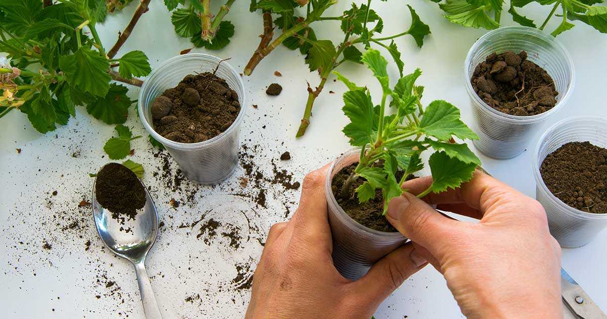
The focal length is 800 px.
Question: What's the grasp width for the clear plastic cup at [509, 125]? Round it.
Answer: approx. 7 cm

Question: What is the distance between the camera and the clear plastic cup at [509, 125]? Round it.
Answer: approx. 50 cm

